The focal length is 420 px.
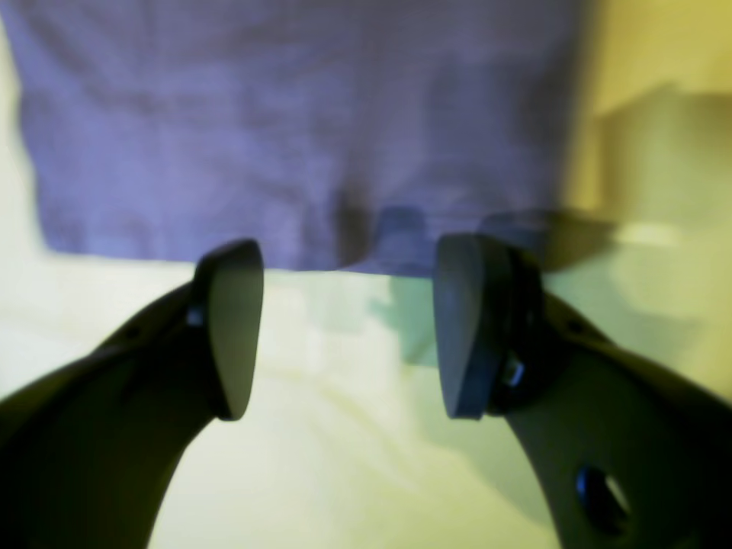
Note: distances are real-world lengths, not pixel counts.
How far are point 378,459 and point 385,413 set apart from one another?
0.03 meters

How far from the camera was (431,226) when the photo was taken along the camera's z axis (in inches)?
6.64

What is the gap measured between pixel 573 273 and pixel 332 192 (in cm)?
10.1

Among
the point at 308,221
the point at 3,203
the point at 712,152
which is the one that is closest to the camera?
the point at 712,152

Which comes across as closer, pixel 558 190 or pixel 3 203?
pixel 558 190

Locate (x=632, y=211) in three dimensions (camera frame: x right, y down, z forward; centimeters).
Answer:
(9.1, -2.1, 14.3)

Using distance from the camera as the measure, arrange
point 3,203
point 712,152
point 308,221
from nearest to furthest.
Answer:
point 712,152 → point 308,221 → point 3,203

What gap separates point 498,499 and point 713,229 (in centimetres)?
15.0

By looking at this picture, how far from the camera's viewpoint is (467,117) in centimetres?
15.1

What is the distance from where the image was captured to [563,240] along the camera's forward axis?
0.505 feet

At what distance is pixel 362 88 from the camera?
16.1 cm

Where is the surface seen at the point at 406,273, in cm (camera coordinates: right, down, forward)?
(1.7, 0.0, 17.9)

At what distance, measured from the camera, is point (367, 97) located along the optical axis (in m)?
0.16

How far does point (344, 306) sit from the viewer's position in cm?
19.5

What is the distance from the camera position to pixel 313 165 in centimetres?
17.7

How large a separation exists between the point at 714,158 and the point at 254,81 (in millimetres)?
168

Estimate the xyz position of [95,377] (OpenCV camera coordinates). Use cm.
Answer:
(-4.2, 1.6, 6.3)

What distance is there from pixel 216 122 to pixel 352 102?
67mm

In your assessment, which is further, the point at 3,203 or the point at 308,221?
the point at 3,203

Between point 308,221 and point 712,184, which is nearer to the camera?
point 712,184

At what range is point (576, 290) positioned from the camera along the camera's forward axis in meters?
0.16

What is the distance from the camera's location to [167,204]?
21.0 cm

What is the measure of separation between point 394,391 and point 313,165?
0.367 feet
